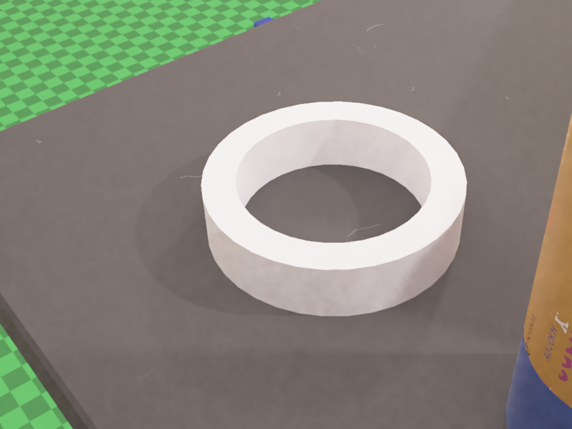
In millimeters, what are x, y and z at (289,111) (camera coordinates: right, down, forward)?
(1, -44, 366)

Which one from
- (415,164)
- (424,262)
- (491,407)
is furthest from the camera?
(415,164)

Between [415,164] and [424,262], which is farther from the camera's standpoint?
[415,164]

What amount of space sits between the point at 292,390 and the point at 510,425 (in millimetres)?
71

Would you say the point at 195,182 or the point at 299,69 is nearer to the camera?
the point at 195,182

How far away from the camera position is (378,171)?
0.37 metres

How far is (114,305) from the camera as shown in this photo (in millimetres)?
317

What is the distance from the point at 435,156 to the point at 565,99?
0.10 metres

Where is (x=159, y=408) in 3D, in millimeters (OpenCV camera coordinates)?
(-42, 64, 282)

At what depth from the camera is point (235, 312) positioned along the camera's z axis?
31.2 cm

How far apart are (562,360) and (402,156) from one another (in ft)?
0.48

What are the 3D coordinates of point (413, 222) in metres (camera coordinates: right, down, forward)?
(0.046, 0.003, 0.310)

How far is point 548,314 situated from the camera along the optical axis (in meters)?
0.22

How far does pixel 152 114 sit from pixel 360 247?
0.503 feet

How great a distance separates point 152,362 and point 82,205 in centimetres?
9.4

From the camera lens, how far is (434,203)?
317 mm

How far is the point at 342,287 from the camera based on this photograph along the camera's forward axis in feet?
0.98

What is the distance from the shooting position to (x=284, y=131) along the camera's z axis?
14.09 inches

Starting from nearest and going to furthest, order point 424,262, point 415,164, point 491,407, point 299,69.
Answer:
point 491,407
point 424,262
point 415,164
point 299,69

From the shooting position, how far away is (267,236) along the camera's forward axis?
1.007ft

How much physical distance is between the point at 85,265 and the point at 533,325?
177mm

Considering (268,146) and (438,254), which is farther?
(268,146)

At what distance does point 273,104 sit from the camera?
16.25 inches
